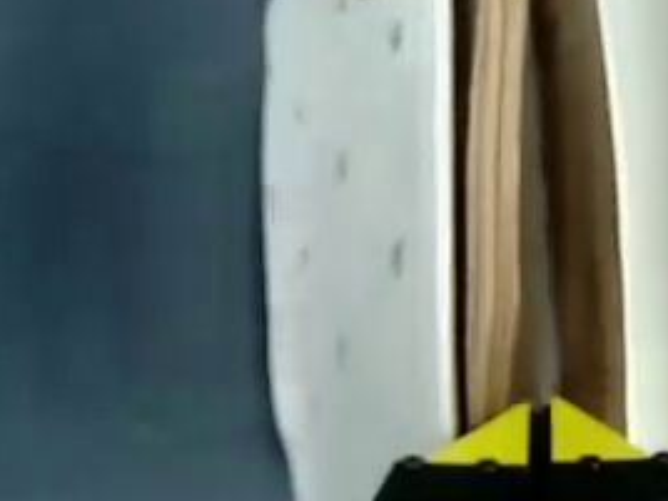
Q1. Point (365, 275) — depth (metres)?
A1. approximately 0.129 m

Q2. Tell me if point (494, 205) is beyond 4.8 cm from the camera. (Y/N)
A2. Y

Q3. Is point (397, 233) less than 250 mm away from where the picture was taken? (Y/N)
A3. Y

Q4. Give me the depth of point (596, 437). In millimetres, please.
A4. approximately 82 mm

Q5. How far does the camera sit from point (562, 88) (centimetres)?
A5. approximately 12.6 cm

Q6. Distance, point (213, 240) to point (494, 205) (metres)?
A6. approximately 0.131 m

